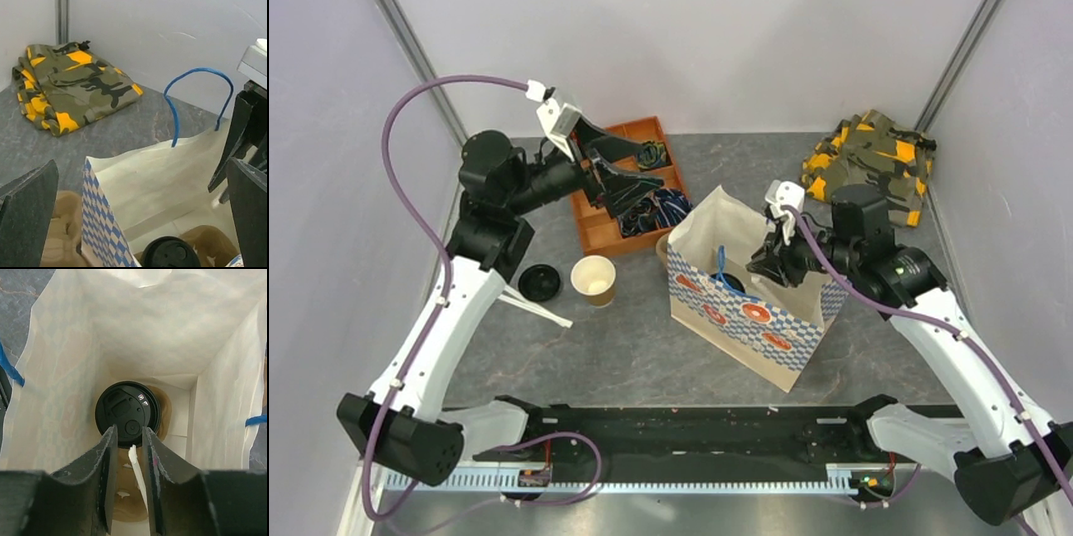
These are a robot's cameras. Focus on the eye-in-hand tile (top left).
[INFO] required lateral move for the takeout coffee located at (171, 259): right
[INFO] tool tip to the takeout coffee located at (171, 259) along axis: 0.06 m
